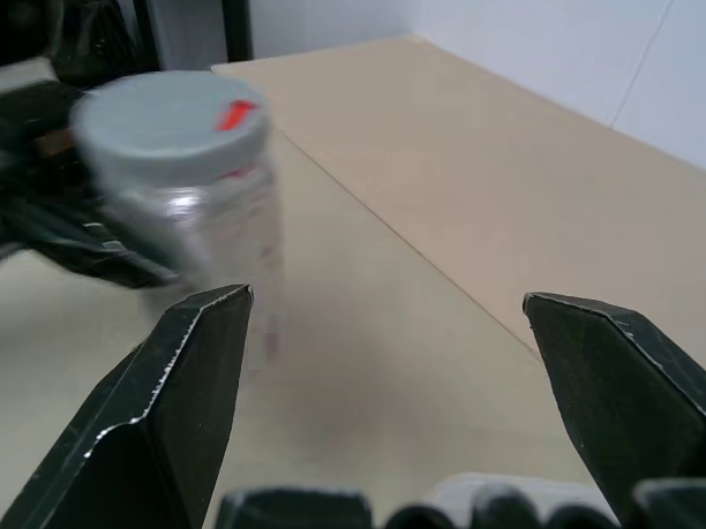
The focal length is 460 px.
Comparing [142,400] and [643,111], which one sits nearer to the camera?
[142,400]

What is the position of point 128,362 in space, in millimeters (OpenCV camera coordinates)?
(-32, 14, 65)

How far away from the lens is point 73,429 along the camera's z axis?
0.058 m

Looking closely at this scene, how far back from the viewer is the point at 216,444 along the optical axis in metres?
0.078

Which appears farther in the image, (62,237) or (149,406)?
(62,237)

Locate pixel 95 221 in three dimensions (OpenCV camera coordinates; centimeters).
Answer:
(-7.9, -1.3, 13.8)

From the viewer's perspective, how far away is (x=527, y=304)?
0.101 m

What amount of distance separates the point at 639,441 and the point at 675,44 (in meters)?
0.645

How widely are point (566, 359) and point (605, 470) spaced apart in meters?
0.020

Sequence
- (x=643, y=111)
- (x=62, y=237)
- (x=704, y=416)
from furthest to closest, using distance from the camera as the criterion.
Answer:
(x=643, y=111), (x=62, y=237), (x=704, y=416)

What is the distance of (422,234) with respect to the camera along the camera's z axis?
1.308 feet

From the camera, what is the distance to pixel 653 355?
0.215 ft

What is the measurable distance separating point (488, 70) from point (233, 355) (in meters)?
0.785

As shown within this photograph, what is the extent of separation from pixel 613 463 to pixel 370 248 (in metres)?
0.315

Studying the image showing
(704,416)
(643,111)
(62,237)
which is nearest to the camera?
(704,416)

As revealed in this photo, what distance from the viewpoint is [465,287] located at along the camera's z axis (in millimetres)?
352

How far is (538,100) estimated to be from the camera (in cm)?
67.9

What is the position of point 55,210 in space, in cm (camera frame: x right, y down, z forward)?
(-9.3, -1.7, 14.0)

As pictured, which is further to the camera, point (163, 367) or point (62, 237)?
point (62, 237)

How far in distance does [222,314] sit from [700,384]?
0.075 meters

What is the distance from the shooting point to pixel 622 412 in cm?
7.0

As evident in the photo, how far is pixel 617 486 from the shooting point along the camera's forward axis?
0.071m
